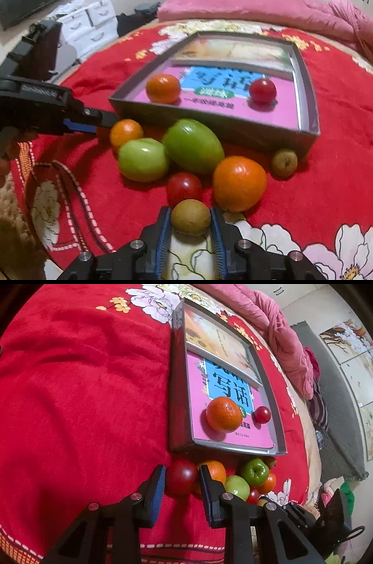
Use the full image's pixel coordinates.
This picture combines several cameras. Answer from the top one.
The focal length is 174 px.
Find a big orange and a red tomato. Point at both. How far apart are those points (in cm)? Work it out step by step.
Big orange: at (239, 183), depth ≈ 11.2 cm
Red tomato: at (184, 188), depth ≈ 12.9 cm
Offset in the image plane ≈ 3.7 cm
Depth offset = 12.9 - 11.2 = 1.7 cm
Total distance = sqrt(offset in the image plane^2 + depth offset^2) = sqrt(3.7^2 + 1.7^2) = 4.1 cm
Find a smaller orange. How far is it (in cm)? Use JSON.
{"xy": [126, 133], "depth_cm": 16.3}
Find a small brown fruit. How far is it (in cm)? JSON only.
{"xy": [284, 162], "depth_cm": 12.5}
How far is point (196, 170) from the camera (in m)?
0.14
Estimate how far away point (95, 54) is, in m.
0.41
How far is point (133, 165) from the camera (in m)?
0.14
